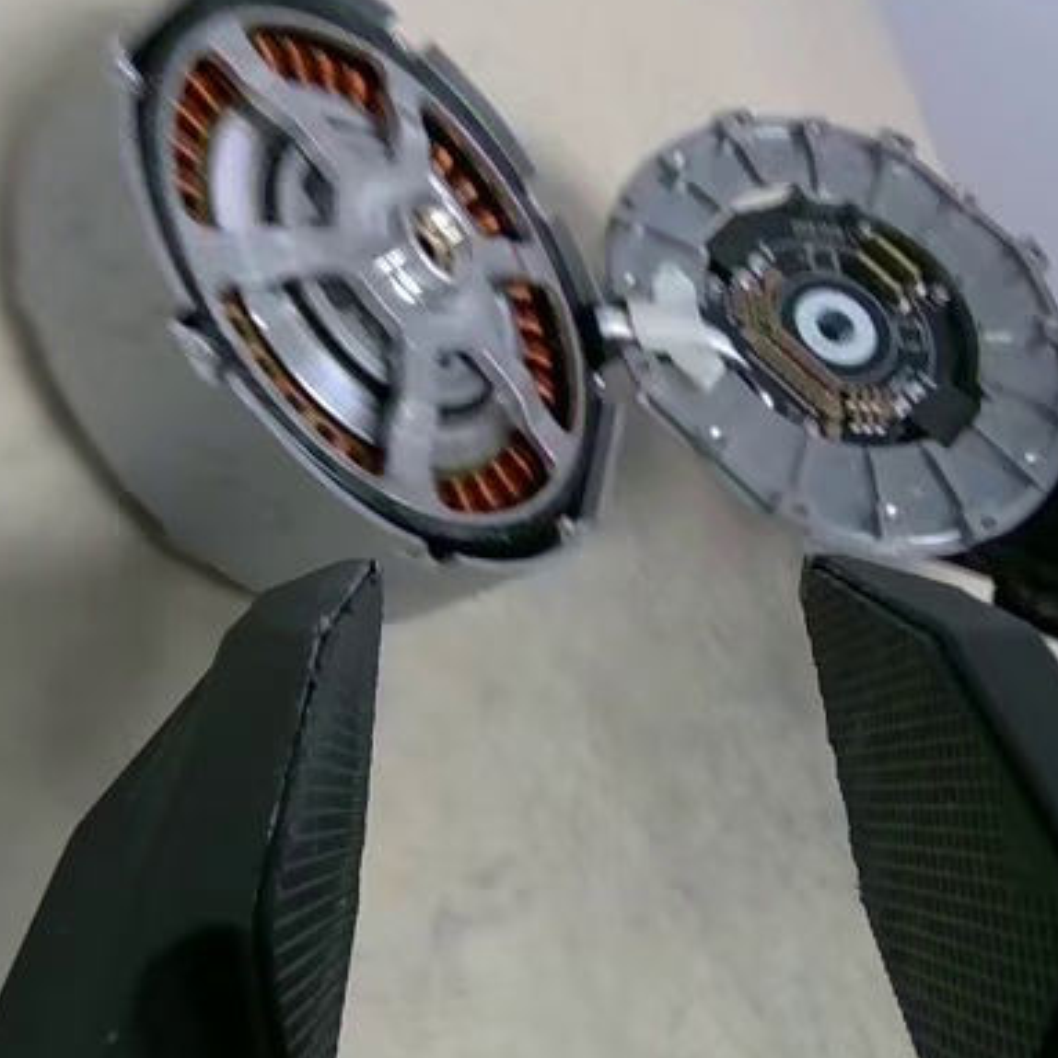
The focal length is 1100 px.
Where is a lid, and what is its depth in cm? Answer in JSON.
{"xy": [824, 319], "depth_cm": 19.8}
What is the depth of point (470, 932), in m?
0.147
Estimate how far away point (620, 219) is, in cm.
18.9
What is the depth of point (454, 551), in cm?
13.5
